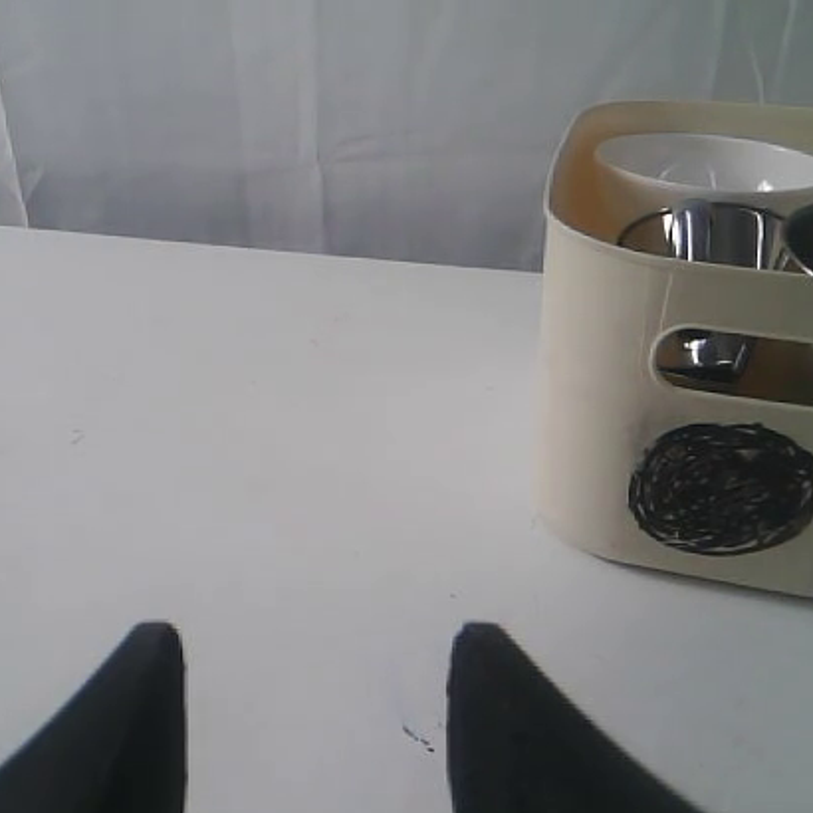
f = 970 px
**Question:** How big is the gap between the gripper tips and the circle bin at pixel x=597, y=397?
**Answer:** 33.2 cm

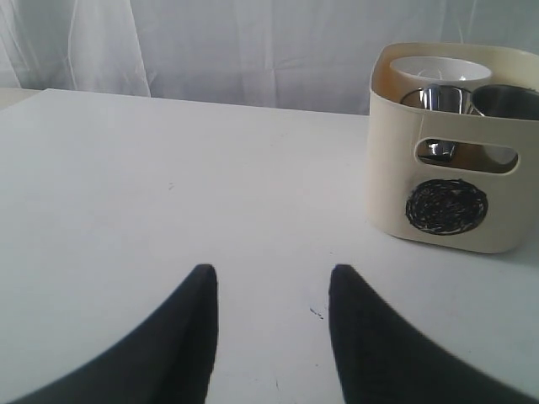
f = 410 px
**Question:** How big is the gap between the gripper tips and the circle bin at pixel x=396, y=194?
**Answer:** 29.8 cm

